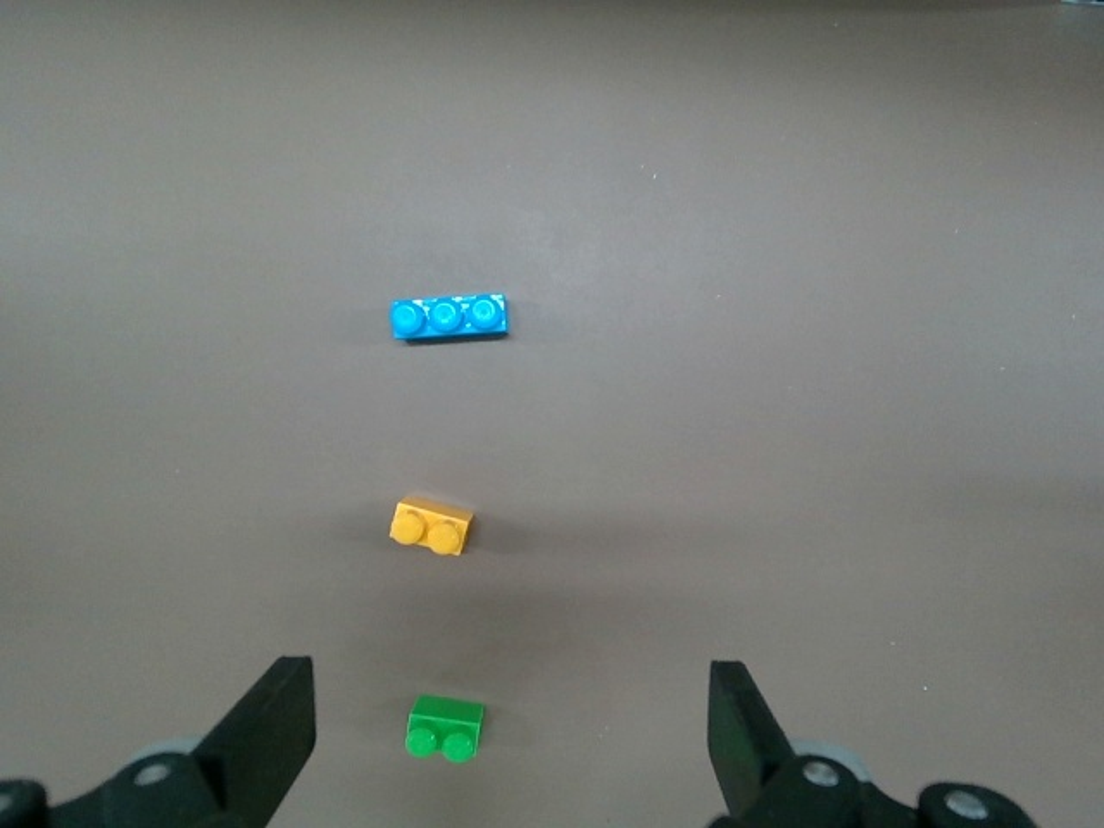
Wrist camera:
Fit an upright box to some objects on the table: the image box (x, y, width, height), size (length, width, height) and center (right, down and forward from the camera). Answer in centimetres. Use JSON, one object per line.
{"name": "yellow toy brick", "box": [390, 497, 84, 58], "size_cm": [6.3, 3.3, 5.0], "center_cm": [-10.3, 9.5, 58.0]}
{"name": "green toy brick", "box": [405, 695, 80, 67], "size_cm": [6.3, 3.6, 5.2], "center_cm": [-9.5, 27.7, 59.2]}

